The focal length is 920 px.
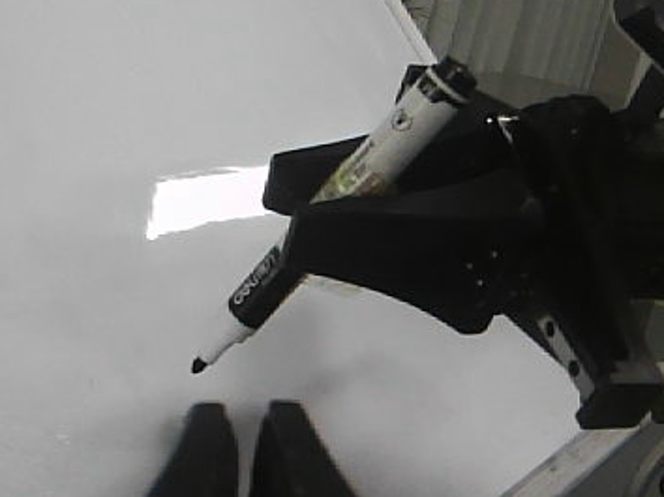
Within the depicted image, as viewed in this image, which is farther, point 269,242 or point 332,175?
point 269,242

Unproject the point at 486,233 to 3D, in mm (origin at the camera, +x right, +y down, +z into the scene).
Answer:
(50, -5, 304)

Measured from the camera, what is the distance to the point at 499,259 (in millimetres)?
310

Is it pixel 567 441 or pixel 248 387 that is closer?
pixel 248 387

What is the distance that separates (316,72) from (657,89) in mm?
260

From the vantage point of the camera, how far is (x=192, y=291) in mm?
380

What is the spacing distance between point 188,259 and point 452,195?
0.439 feet

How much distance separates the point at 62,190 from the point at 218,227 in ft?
0.26

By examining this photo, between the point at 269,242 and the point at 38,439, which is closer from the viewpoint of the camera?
the point at 38,439

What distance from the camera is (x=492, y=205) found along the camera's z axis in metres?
0.30

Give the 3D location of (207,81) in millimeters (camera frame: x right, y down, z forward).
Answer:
(-62, -83, 455)

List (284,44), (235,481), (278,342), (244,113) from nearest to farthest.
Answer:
(235,481) < (278,342) < (244,113) < (284,44)

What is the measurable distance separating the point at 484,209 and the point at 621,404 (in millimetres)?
69

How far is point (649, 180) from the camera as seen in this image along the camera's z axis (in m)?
0.31

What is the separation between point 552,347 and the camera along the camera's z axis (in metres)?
0.30

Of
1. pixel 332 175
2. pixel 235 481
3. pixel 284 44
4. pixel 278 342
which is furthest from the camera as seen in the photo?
pixel 284 44

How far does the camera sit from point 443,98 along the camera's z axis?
282mm

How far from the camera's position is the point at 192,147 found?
1.385 feet

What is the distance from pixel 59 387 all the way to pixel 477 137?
16.6cm

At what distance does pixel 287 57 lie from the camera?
524mm

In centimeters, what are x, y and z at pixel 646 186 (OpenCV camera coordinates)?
(10.0, -2.0, 30.7)

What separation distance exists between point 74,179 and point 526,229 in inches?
6.93

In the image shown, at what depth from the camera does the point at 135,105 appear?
407 mm
